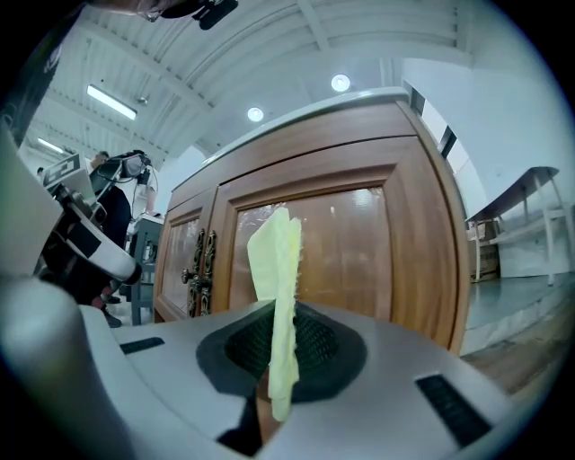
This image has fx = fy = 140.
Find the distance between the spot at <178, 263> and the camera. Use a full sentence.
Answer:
The camera is separated from the spot at <178, 263> by 0.234 metres.
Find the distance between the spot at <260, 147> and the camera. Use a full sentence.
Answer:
The camera is separated from the spot at <260, 147> by 0.182 metres.
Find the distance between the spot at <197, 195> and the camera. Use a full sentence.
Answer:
The camera is separated from the spot at <197, 195> by 0.245 metres.
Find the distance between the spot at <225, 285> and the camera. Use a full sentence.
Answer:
The camera is separated from the spot at <225, 285> by 0.152 metres.
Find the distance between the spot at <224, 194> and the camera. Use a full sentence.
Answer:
The camera is separated from the spot at <224, 194> by 0.191 metres.
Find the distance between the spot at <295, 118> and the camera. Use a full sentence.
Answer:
The camera is separated from the spot at <295, 118> by 0.160 metres.
